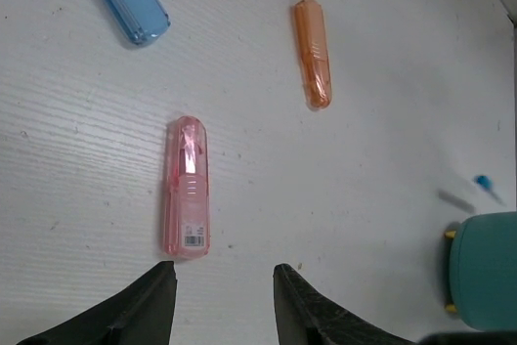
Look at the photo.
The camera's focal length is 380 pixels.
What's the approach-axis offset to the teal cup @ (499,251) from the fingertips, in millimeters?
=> 153 millimeters
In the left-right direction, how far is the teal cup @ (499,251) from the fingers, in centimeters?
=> 28.6 centimeters to the right
